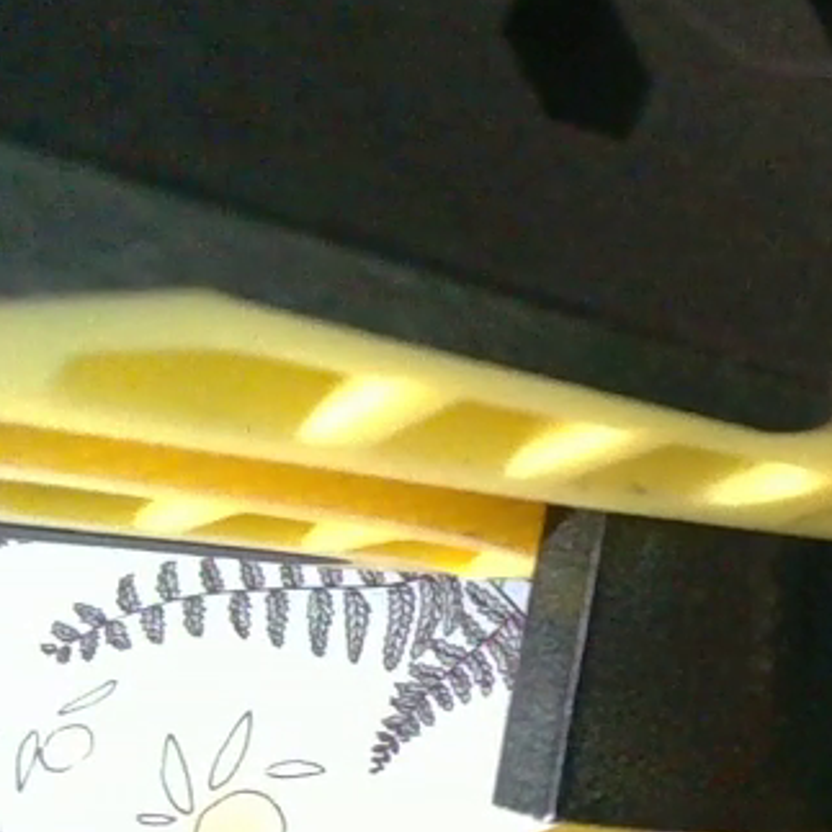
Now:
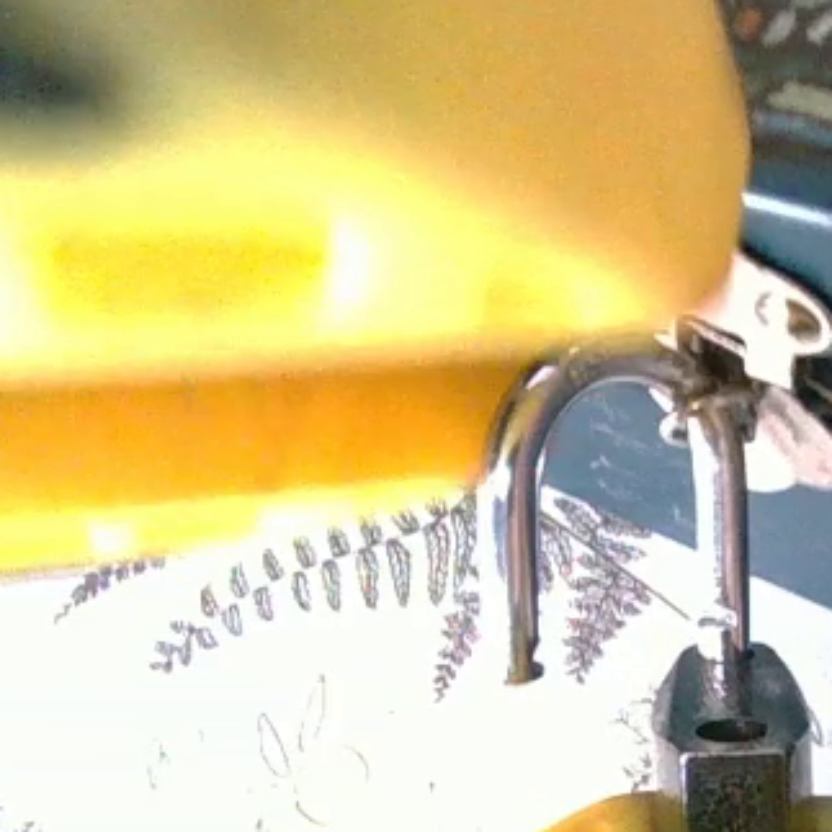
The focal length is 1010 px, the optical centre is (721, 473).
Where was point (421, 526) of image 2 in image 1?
[386, 583]
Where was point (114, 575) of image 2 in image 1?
[13, 537]
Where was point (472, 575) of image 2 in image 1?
[433, 650]
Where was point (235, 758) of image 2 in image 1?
[130, 779]
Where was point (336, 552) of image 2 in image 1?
[287, 583]
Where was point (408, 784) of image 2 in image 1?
out of view
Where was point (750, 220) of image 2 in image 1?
moved
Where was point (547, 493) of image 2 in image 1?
[523, 587]
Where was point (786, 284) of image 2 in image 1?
moved
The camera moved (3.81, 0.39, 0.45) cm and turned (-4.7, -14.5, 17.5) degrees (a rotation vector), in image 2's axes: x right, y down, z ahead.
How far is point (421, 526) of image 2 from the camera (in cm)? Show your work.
Match in image 1: (386, 583)
Lens distortion: small
Corrected for the turn = (386, 583) rotated by (4.7, 14.5, -17.5) degrees = (684, 550)
Shift in x = 684 - 421 = 263 px
Pixels from centre = 684 - 721 = -37 px
Depth = (focal length × move right - pixels from centre × move ahead) / shift = (1010 × 3.81 - (-37) × 0.45) / 263 = (3848.1 - (-16.65)) / 263 = 3864.75 / 263 = 14.7 cm
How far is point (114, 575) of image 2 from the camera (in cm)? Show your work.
Match in image 1: (13, 537)
Lens distortion: too large to triangulate
Depth ≈ 15.3 cm
